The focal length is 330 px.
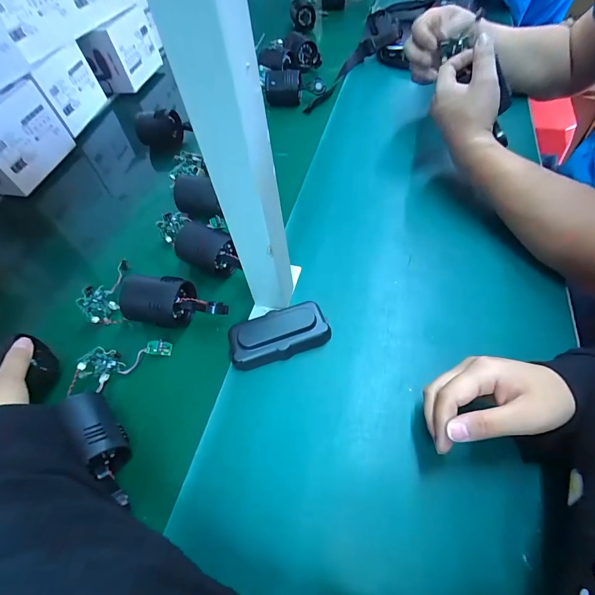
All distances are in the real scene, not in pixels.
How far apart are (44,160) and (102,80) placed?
0.857ft

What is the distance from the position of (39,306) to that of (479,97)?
31.70 inches

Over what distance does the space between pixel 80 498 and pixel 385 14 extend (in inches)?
39.10

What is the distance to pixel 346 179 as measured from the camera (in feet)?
1.756

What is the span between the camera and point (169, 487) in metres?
0.320

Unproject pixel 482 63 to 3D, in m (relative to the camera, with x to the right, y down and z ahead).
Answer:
(0.216, -0.272, 0.380)

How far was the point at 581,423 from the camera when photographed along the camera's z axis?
23.3cm

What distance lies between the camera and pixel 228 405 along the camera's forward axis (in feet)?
1.057

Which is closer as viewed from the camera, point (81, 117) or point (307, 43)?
point (81, 117)

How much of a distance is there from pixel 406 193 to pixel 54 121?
1.993 feet

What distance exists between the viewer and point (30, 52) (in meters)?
0.512

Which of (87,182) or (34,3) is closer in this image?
(34,3)

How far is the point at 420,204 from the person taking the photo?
0.505 m

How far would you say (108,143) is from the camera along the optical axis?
71.8 cm

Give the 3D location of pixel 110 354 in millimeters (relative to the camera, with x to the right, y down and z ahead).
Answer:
(-197, 60, 343)

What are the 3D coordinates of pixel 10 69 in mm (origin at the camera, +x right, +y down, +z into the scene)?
(-426, -339, 485)

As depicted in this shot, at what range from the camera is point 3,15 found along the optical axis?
480 mm

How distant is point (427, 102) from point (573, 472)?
0.616 meters

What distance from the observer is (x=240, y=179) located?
0.756 ft

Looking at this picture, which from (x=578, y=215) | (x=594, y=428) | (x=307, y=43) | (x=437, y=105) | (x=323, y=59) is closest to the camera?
(x=594, y=428)

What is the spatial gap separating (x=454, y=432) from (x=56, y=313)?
2.425ft

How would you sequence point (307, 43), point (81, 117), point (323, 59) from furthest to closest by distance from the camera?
point (323, 59) → point (307, 43) → point (81, 117)

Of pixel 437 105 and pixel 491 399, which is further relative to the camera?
pixel 437 105
